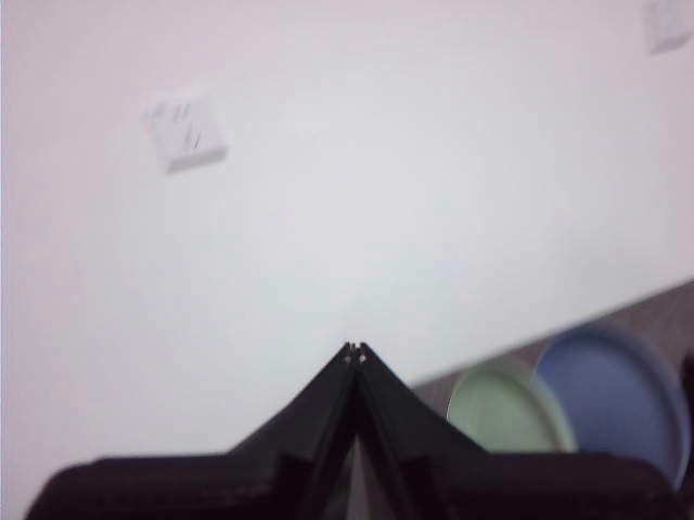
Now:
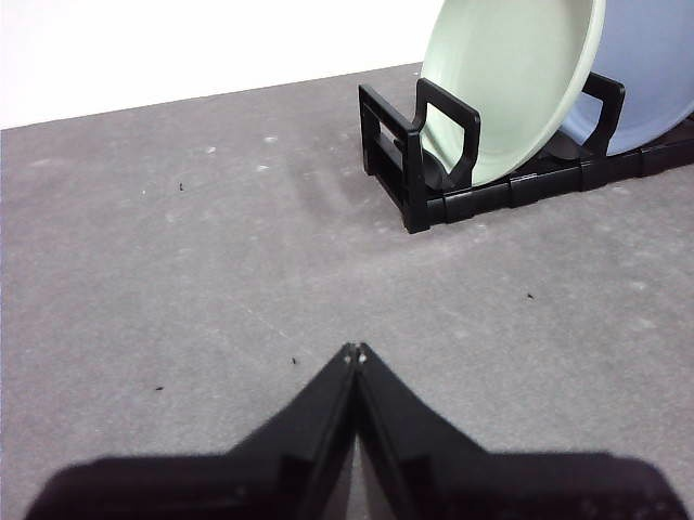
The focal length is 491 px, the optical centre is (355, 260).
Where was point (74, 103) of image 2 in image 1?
hidden
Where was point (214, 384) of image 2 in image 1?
out of view
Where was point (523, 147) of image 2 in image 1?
out of view
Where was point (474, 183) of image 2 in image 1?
out of view
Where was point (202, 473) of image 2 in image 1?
on the gripper
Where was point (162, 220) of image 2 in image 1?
out of view
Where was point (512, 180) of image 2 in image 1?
out of view
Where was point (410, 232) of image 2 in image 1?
out of view
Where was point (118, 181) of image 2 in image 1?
out of view
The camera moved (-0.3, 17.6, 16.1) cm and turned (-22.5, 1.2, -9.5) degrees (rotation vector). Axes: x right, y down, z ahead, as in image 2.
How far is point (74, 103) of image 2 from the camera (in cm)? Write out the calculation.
Match in image 1: hidden, so can't triangulate
Depth ≈ 64.7 cm
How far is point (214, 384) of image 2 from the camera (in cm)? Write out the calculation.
Match in image 1: out of view, so can't triangulate
Depth ≈ 26.5 cm
